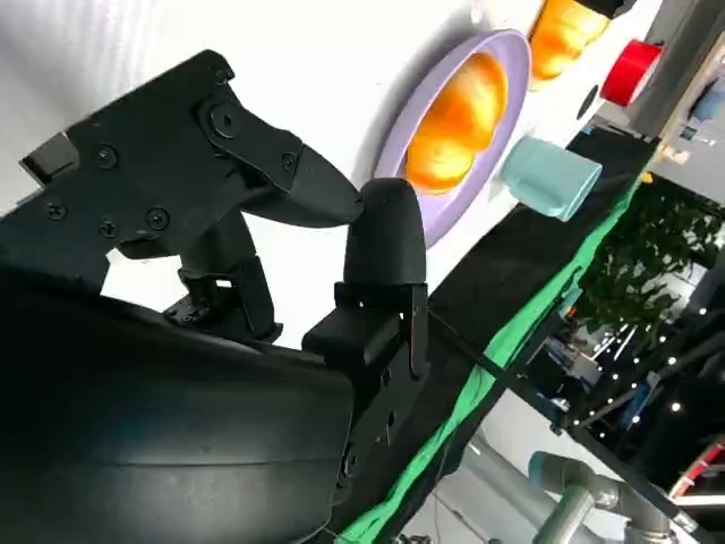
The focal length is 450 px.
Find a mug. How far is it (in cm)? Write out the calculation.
Pixel: (549, 180)
Edge pixels: (531, 209), (562, 147)
Apparent size = √((562 - 531)² + (209 - 147)²) = 69 px
Physical size ≈ 7.9 cm
Distance from the camera = focal length · physical size / apparent size = 450 · 7.9 / 69 = 51.5 cm
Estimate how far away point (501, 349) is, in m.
0.966
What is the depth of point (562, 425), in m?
0.802
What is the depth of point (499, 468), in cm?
153.9
